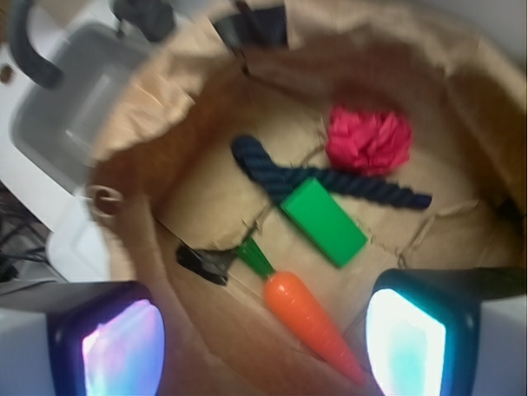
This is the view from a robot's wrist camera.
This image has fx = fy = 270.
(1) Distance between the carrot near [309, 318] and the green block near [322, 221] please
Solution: about 2.6 in
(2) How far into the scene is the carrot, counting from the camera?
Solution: about 7.1 in
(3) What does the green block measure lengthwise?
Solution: about 2.4 in
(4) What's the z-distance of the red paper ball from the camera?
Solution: about 6.9 in
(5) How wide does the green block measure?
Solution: about 1.2 in
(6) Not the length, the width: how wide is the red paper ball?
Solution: about 2.2 in
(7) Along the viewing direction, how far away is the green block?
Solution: about 7.2 in
